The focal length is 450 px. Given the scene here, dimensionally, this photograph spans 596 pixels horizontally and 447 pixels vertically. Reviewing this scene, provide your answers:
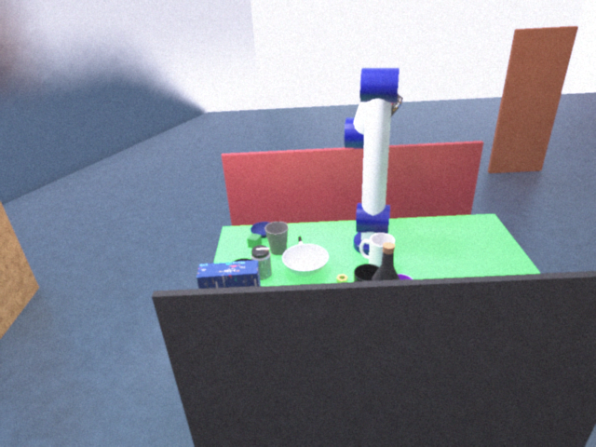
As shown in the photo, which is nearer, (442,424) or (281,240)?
(442,424)

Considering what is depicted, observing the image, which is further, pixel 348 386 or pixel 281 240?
pixel 281 240

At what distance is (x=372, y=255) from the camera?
58.66 inches

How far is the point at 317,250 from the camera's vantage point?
1.576 m

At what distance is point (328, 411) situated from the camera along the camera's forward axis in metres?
1.195

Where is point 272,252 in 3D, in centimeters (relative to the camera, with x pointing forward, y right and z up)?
(163.1, -9.4, -10.7)

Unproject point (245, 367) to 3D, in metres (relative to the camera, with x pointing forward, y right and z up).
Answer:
(1.102, -0.130, -0.356)

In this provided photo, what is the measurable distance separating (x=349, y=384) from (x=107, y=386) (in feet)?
4.888

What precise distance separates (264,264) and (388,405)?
0.574m

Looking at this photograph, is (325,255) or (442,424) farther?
(325,255)

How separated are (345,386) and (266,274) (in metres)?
0.487

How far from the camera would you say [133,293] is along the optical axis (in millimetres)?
2722

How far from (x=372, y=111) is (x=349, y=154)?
544 millimetres

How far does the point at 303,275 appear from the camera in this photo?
1478mm

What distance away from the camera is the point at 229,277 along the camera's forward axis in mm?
1183

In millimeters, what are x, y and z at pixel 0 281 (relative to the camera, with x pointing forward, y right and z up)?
(2459, -1644, -322)

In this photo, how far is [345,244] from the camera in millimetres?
1670

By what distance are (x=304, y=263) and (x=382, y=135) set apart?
511 mm

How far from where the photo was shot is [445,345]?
1.072 meters

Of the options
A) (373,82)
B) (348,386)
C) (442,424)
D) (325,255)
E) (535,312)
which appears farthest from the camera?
(325,255)

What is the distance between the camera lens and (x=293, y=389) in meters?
1.148

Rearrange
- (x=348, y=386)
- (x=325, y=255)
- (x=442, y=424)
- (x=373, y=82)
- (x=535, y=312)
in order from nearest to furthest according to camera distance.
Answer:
1. (x=535, y=312)
2. (x=348, y=386)
3. (x=442, y=424)
4. (x=373, y=82)
5. (x=325, y=255)

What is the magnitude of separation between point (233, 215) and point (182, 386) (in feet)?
3.429
